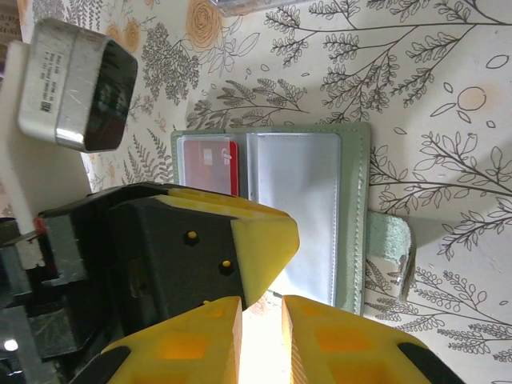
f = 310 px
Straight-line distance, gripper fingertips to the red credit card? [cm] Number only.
13.3

